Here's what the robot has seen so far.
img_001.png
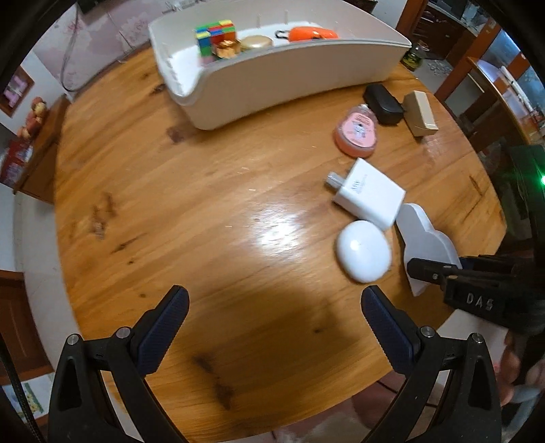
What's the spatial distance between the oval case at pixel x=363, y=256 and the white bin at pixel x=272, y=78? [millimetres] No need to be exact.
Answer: Best guess: 178mm.
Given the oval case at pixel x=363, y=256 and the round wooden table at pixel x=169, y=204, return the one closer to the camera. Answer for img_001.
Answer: The oval case is closest.
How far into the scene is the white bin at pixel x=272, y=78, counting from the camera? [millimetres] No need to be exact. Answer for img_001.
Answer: It's roughly 159mm from the lens.
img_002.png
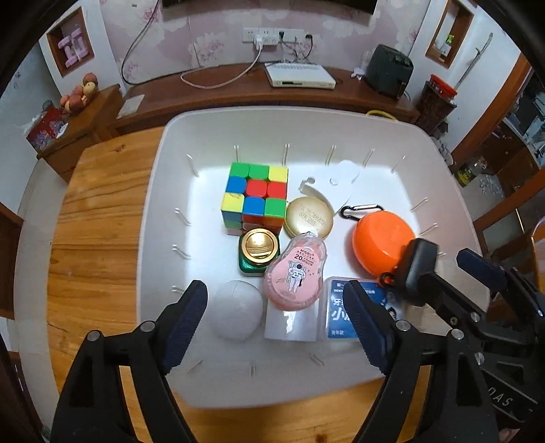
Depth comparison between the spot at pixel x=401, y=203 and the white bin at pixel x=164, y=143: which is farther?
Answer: It's the spot at pixel x=401, y=203.
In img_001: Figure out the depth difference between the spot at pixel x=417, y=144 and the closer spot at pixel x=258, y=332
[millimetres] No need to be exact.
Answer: The spot at pixel x=417, y=144 is farther by 43mm.
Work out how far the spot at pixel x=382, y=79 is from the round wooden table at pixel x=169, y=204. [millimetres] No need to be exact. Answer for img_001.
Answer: I'd say 329mm.
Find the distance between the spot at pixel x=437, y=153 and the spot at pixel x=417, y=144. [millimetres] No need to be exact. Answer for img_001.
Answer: About 38mm.
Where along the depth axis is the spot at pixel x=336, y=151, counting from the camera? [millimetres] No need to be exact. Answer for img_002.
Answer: Its depth is about 243mm.
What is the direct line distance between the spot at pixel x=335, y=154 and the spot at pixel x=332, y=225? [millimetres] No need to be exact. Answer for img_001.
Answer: It's about 75mm.
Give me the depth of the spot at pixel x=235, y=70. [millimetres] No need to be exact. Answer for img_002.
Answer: Approximately 868mm.
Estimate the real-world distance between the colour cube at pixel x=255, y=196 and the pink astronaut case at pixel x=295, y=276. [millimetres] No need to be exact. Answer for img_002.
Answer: Somewhere around 73mm.
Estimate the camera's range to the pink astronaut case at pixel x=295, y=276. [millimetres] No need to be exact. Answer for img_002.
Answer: About 160mm from the camera.
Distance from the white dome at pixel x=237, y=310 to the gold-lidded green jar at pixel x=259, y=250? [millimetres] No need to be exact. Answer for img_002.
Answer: That's roughly 61mm.
